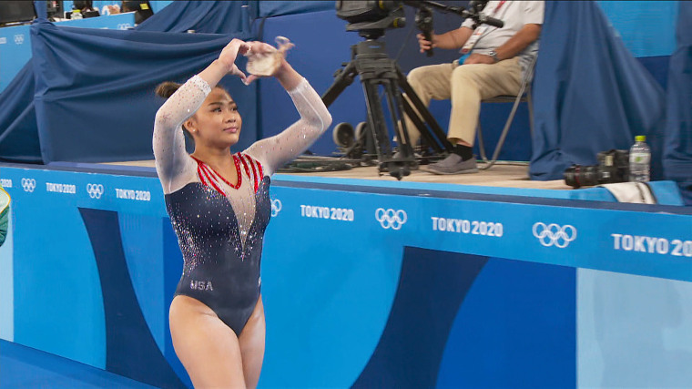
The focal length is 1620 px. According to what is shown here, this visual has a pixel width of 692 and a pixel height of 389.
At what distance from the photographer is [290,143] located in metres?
5.61

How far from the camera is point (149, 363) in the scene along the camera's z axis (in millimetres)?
9148

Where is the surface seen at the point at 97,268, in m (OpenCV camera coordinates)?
(-1.48, 0.44, 9.64)

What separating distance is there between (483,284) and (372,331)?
34.2 inches

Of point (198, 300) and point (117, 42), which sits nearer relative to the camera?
point (198, 300)

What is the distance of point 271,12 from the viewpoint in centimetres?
1495

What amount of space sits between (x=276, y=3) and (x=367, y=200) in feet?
26.7

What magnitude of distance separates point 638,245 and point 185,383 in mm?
3981

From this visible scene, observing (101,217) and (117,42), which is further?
(117,42)

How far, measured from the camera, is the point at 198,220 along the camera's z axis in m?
5.19

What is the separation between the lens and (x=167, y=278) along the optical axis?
29.0 ft

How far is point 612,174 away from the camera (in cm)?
714

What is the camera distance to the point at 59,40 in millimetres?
11375

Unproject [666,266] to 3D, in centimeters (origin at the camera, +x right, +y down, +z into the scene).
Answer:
(102, 23, 514)

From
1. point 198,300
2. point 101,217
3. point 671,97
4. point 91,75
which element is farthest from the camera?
point 91,75

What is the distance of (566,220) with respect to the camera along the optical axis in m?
5.65

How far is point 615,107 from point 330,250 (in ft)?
5.71

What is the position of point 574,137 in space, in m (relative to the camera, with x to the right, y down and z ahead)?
(1.12, -0.28, 7.90)

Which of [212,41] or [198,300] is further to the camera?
[212,41]

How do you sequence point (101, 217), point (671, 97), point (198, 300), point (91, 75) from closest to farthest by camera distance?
point (198, 300) → point (671, 97) → point (101, 217) → point (91, 75)

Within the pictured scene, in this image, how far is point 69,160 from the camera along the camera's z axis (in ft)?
38.5

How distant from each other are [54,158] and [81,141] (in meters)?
0.48

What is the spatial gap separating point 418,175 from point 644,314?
3.41 m
